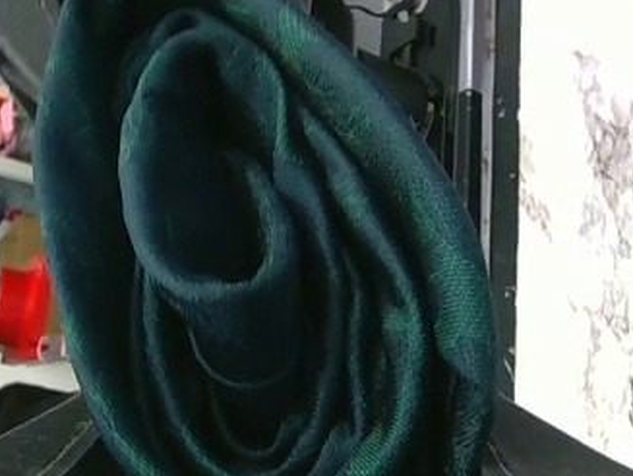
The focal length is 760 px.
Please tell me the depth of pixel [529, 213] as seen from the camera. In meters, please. I'd say 0.398 m.
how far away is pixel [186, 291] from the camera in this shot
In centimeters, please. 9.1 cm or so.
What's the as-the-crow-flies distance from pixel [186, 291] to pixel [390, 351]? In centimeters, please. Approximately 2.7 cm.
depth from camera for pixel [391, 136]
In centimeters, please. About 9.8 cm.
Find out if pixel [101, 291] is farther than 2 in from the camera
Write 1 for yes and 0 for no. 1
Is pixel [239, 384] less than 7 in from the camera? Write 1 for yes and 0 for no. 1
